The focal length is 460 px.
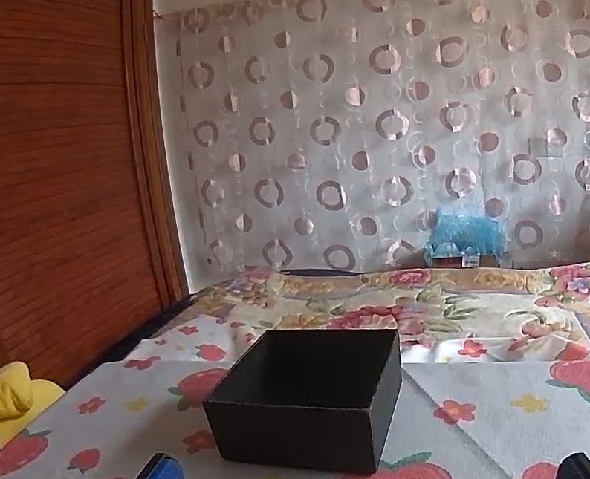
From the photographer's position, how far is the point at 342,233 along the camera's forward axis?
227.7cm

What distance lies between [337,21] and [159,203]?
4.106 feet

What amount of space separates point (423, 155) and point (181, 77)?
4.408 feet

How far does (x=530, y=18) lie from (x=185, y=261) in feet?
7.20

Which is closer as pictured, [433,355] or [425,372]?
[425,372]

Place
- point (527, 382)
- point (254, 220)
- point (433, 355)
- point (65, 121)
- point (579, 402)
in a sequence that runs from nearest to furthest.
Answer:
point (579, 402) → point (527, 382) → point (433, 355) → point (65, 121) → point (254, 220)

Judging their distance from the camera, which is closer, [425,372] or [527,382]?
[527,382]

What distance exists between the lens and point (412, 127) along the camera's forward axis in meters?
2.07

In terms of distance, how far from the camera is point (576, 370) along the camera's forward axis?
1.170ft

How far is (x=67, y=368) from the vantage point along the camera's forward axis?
41.66 inches

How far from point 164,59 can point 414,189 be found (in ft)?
5.03

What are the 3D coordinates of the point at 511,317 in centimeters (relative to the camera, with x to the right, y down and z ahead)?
(57.3, 19.5, 110.7)

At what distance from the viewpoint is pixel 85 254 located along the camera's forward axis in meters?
1.19

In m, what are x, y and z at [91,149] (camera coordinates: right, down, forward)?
(-0.593, -0.281, 1.230)

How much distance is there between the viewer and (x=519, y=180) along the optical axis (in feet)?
6.44

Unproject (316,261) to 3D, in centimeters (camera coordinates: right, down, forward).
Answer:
(10.9, 11.4, 235.2)

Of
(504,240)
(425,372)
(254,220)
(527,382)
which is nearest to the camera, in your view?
(527,382)

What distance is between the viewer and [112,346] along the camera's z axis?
121.4 cm

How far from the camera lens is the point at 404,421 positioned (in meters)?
0.34

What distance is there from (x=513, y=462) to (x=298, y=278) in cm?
135.8

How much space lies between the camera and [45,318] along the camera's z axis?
1.02m

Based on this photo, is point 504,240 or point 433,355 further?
point 504,240

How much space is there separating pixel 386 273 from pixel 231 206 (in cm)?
113.1
